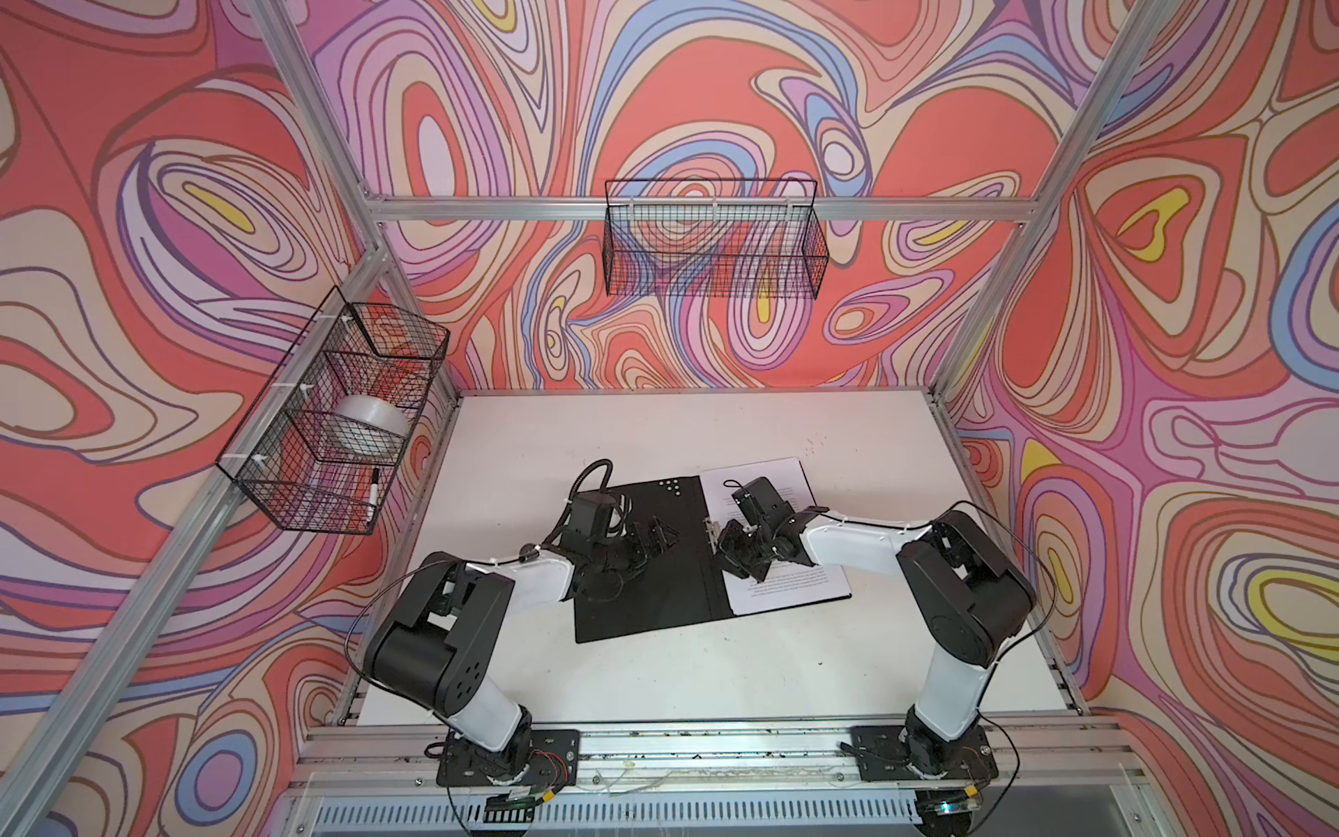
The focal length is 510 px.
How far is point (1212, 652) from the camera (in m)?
0.639
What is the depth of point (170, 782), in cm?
55.9
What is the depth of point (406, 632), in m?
0.470
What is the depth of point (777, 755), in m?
0.764
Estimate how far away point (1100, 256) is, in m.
0.807
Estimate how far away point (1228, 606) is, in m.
0.620
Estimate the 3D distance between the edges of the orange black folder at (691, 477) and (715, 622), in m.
0.299
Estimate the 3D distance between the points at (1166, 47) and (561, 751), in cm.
131.3
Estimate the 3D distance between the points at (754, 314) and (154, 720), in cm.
110.0
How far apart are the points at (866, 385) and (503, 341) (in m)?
0.886
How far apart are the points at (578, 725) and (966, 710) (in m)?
0.532
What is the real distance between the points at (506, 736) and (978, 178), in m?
1.165
